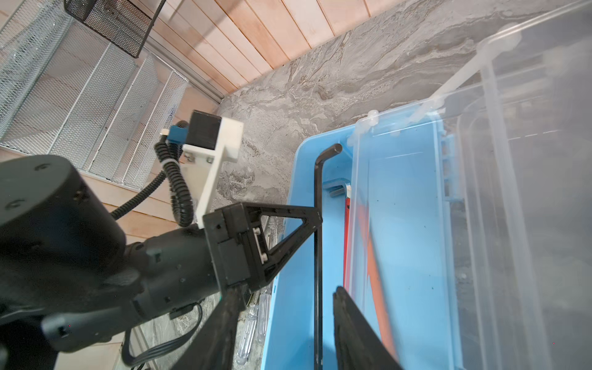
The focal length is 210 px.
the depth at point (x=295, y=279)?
24.2 cm
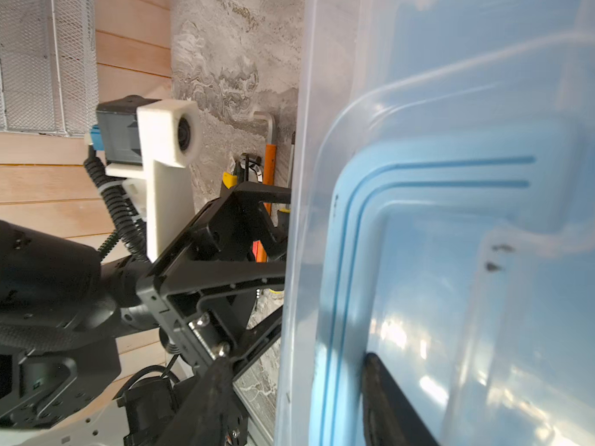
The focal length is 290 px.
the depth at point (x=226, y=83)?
38.8 cm
